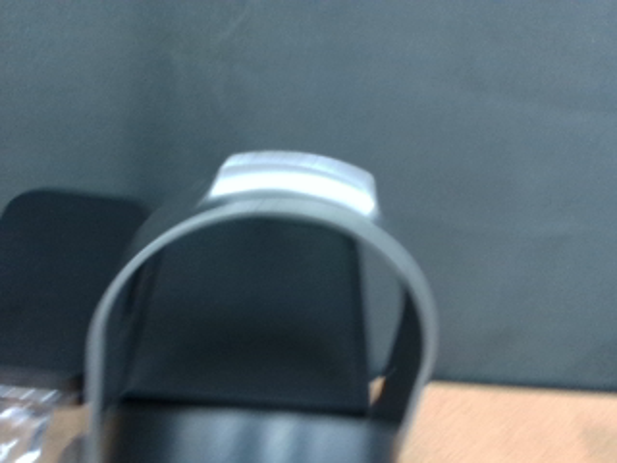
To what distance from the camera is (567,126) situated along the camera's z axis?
1.705 feet

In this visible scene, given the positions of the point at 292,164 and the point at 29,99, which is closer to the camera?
the point at 292,164

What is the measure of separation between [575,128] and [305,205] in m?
0.417

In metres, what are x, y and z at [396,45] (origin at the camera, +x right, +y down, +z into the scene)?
(0.061, -0.145, 0.462)

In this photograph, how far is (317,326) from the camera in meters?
0.303

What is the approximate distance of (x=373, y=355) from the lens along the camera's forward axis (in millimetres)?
671

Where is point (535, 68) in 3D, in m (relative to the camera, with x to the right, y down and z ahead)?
(0.177, -0.132, 0.485)

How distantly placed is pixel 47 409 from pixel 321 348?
0.426 feet

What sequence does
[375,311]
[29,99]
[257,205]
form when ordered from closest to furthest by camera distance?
[257,205], [29,99], [375,311]

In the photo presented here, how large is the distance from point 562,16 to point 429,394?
0.404 m

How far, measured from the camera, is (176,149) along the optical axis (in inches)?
18.89

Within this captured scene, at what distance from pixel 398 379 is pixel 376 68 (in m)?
0.303

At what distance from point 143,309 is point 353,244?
12.8 centimetres

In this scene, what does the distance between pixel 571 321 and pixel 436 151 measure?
28.8 cm

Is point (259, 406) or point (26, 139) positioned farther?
point (26, 139)

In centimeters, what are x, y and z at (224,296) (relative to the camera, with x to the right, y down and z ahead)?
(-4.8, 3.4, 30.6)

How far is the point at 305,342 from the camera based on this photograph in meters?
0.295

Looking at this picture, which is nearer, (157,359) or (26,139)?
(157,359)

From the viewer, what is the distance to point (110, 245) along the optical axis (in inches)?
12.40

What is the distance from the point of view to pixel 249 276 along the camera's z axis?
0.319 metres

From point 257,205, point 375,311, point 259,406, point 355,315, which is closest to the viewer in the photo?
point 257,205

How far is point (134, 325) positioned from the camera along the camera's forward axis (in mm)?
283

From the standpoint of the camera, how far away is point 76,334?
0.273 meters
